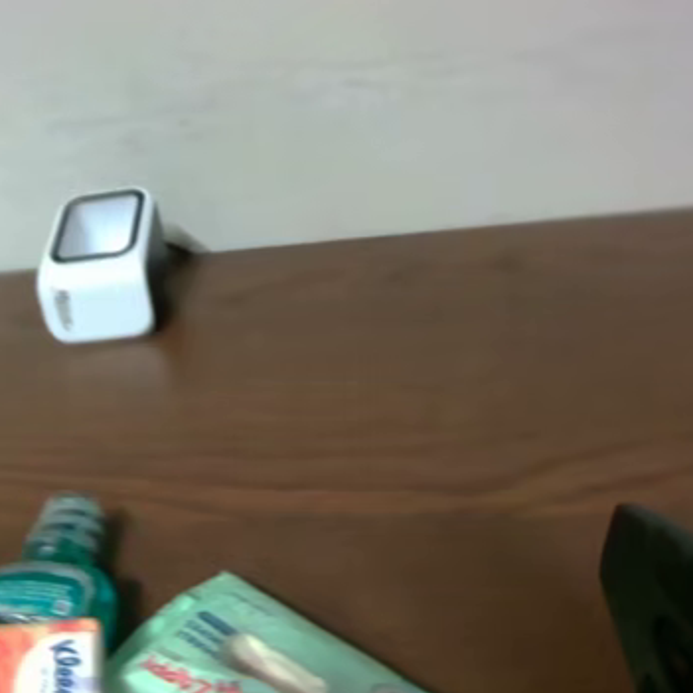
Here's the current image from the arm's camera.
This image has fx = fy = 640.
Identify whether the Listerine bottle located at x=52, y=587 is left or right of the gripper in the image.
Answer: left
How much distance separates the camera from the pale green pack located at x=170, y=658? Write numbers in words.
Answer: twenty-three centimetres
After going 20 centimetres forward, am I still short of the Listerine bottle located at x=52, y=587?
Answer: no
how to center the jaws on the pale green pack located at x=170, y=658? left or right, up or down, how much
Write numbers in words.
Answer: four centimetres to the left, then thirteen centimetres down
